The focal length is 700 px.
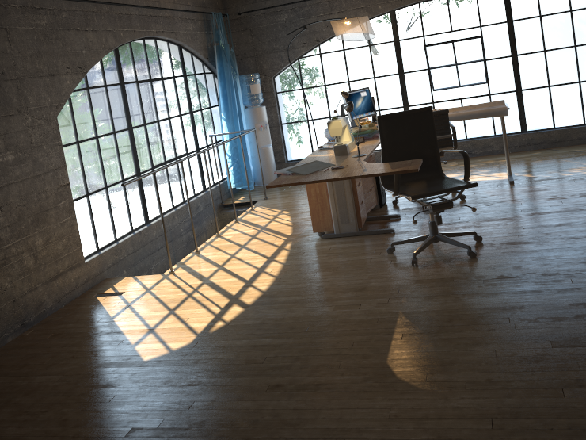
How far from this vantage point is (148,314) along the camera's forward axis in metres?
4.70

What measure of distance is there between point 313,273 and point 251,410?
1.93 m

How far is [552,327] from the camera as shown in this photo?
3582 millimetres

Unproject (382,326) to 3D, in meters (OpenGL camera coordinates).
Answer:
(0.48, -0.57, -3.91)

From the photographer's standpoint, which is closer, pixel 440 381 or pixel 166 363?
pixel 440 381

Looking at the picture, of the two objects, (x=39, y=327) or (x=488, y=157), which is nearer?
(x=39, y=327)

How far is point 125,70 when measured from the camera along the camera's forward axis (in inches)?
1324

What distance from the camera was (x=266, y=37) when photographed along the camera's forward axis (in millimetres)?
9070

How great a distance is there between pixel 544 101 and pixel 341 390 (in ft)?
54.3

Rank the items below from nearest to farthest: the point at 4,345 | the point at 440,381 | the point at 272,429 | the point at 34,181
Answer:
1. the point at 272,429
2. the point at 440,381
3. the point at 4,345
4. the point at 34,181

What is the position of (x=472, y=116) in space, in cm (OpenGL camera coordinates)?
(173, 101, -682)

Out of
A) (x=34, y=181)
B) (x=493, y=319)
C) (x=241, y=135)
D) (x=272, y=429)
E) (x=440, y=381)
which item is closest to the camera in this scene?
(x=272, y=429)

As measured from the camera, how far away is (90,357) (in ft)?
13.4

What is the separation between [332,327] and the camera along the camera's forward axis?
400 cm

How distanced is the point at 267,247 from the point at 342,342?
2.27m

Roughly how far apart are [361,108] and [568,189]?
2.13 metres

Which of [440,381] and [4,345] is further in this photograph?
[4,345]

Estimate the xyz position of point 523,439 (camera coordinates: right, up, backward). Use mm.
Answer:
(823, -781, -2678)

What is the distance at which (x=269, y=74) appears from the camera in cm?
919

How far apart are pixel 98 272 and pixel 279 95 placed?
26.2m

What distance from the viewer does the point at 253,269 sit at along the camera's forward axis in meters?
5.37

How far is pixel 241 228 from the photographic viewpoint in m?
6.84

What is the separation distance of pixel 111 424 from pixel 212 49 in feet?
20.3
